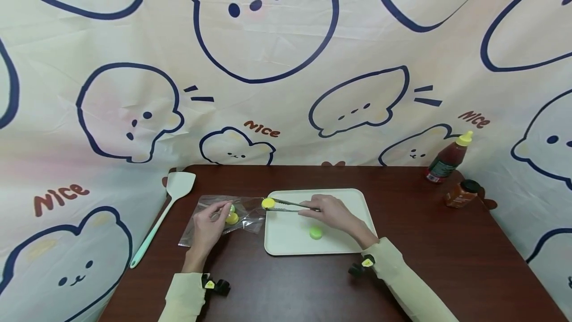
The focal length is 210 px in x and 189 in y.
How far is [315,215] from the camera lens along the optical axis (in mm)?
535

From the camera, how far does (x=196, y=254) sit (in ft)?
1.57

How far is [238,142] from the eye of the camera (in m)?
0.66

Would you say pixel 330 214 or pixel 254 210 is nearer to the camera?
pixel 330 214

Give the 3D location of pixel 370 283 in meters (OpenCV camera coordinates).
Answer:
(0.185, 0.317, 0.500)

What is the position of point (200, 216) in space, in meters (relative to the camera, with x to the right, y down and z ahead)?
(-0.214, 0.143, 0.505)

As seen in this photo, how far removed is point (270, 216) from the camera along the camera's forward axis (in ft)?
2.04

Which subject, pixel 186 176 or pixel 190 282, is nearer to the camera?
pixel 190 282

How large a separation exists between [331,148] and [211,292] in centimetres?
55.2

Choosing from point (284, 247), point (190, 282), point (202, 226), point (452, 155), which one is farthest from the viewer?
point (452, 155)

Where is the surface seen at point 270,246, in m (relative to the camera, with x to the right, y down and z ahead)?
(-0.054, 0.246, 0.558)

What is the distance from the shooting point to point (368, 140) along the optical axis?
695mm

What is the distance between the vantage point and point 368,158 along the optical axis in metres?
0.74

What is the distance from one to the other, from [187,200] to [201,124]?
272 millimetres

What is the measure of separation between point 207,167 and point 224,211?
0.31 m

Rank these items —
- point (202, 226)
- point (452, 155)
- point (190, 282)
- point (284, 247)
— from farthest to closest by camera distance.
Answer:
1. point (452, 155)
2. point (284, 247)
3. point (202, 226)
4. point (190, 282)

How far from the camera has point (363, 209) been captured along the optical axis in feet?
2.05

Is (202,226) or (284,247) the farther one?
(284,247)

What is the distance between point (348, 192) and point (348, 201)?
0.117ft

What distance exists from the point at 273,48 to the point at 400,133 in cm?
46.0

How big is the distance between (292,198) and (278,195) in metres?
0.06

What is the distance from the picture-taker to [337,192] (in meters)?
0.66

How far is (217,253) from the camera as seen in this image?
54.5cm
